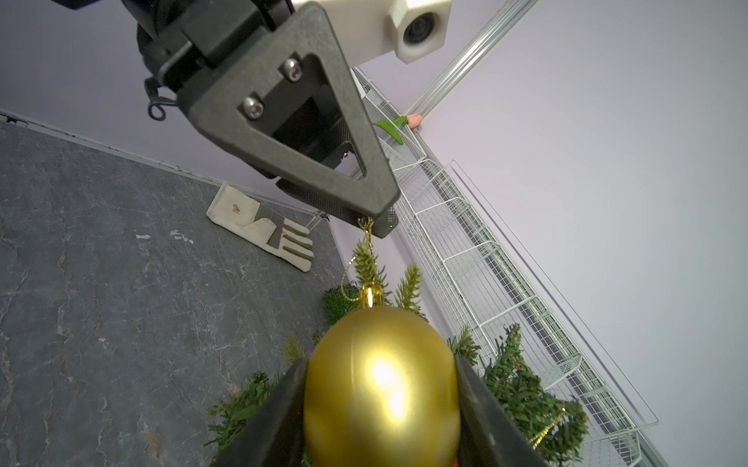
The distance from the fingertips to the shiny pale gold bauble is 26 mm.
